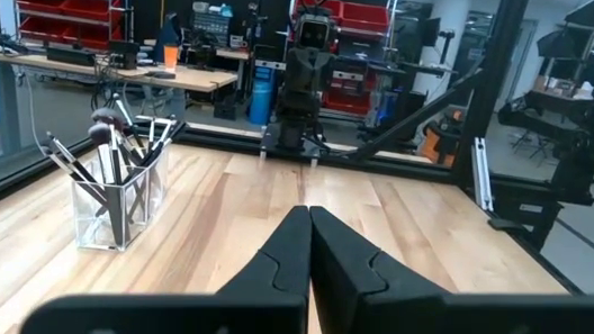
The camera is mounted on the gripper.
| depth to pixel (403, 26) (feet) | 13.5 |
| pixel (546, 65) z-depth (feet) | 15.3 |
| pixel (14, 105)-pixel (339, 115) closer to camera | pixel (14, 105) |
| pixel (267, 288) camera distance (feet) | 0.2 |
